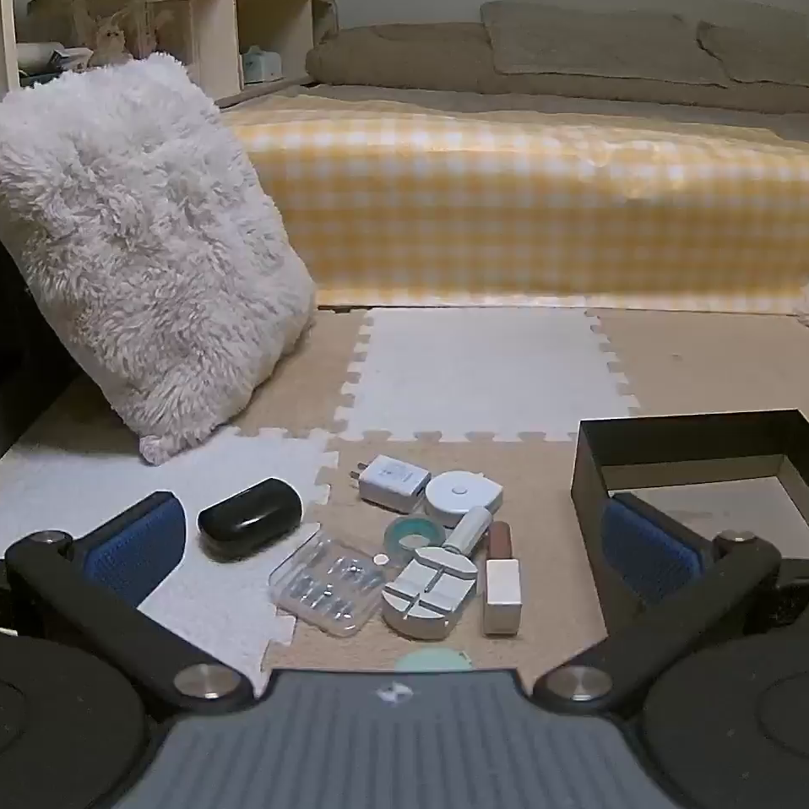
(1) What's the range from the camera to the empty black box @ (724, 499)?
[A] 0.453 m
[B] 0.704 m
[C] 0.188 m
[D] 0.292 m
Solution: A
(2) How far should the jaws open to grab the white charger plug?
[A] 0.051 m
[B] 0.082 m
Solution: A
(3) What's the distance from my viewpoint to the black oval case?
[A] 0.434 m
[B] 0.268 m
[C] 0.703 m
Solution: A
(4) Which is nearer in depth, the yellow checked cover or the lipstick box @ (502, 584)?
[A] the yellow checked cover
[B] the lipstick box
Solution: B
